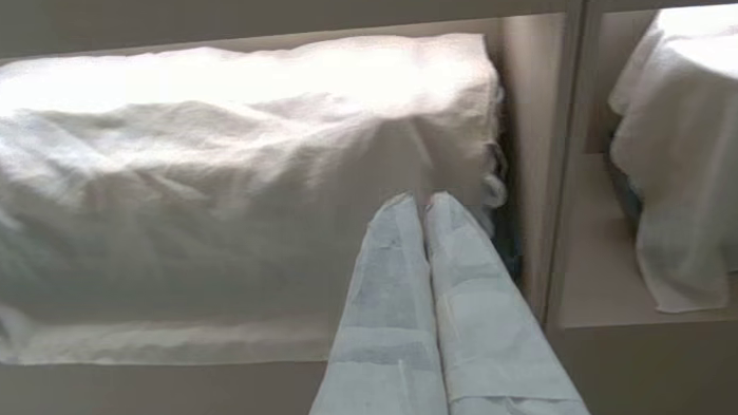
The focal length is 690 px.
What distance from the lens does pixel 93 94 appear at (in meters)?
0.885

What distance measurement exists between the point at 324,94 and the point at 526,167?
0.840ft

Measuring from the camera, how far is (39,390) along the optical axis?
90.5 cm

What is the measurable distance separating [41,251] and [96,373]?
0.559 ft

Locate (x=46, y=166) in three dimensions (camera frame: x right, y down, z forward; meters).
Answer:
(-0.396, -0.050, 0.846)

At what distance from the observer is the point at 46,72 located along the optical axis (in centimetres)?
92.2

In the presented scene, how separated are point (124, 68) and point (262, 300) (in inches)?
14.17

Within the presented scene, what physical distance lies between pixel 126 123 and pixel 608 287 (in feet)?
2.079

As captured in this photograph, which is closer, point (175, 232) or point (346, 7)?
point (346, 7)

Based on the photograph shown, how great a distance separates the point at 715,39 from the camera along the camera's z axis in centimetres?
77.4

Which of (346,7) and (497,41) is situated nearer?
(346,7)

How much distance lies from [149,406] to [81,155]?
349mm

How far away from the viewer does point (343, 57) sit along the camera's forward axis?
0.892 m

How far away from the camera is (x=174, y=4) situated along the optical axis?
1.811 ft

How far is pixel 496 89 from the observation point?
832 millimetres

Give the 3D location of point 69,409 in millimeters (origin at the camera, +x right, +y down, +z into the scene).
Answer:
(-418, 281, 934)

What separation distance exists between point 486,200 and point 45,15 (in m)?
0.496

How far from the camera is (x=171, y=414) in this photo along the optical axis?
3.073 feet

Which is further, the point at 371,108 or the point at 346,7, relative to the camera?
the point at 371,108

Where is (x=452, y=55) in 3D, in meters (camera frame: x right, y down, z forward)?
(0.104, -0.188, 0.873)

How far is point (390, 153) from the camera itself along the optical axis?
78.0cm
